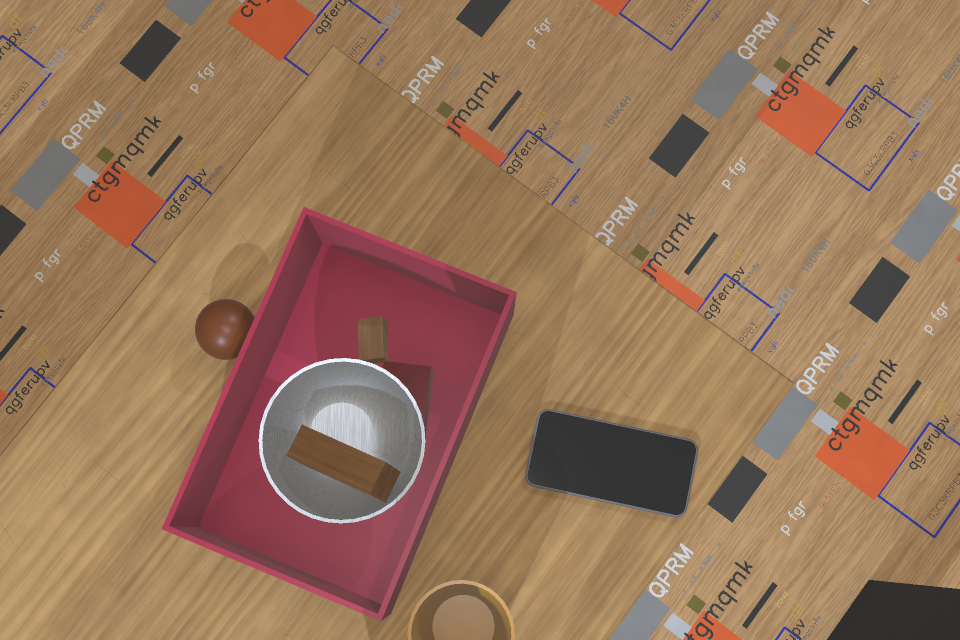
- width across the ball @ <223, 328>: 0.05 metres
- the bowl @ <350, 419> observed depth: 1.21 metres
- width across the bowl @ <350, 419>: 0.14 metres
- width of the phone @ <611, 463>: 0.07 metres
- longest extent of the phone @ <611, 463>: 0.15 metres
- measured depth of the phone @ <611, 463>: 1.25 metres
